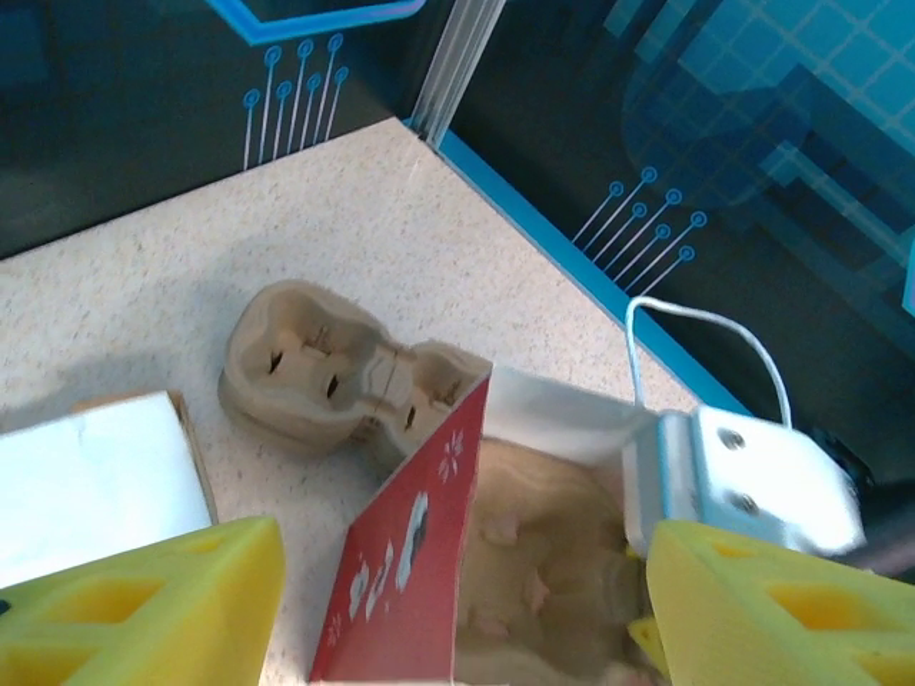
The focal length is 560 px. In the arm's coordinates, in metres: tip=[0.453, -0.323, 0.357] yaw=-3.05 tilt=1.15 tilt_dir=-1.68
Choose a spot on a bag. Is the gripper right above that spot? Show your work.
Bag: pixel (416, 559)
Going straight down, the gripper lands: below the picture
Offset right in the picture: about 0.037 m
Offset up in the picture: about 0.036 m
Picture right, in the arm's axes = (cos(yaw), sin(yaw)) = (cos(-3.05), sin(-3.05)) = (-0.996, -0.091)
Picture up, in the arm's axes = (-sin(yaw), cos(yaw)) = (0.091, -0.996)
Move = offset right * picture right + offset up * picture up = 0.037 * (-0.996, -0.091) + 0.036 * (0.091, -0.996) = (-0.034, -0.039) m
Target = tip + move = (0.453, -0.323) + (-0.034, -0.039) = (0.419, -0.362) m
Length of the move = sqrt((-0.034)^2 + (-0.039)^2) = 0.052 m
Lined up (within 0.02 m)? 0.052 >= 0.02, so no
